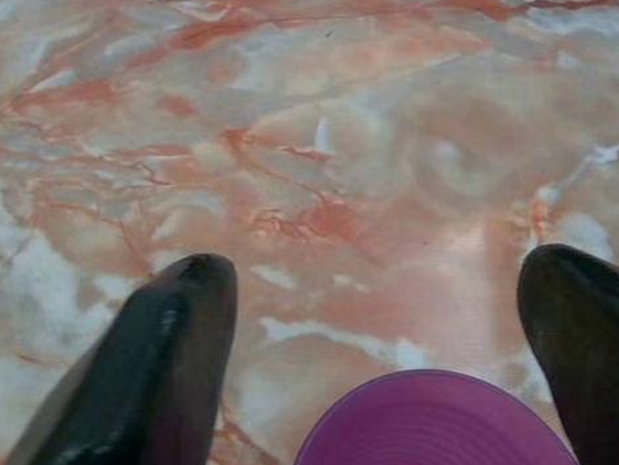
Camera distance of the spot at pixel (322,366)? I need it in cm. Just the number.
24
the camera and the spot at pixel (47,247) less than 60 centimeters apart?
Yes.
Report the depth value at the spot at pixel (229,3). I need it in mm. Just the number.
427
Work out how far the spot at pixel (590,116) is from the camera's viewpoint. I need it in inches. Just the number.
14
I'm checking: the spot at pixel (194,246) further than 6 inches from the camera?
Yes.
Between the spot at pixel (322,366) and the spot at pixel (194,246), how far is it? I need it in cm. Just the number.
9
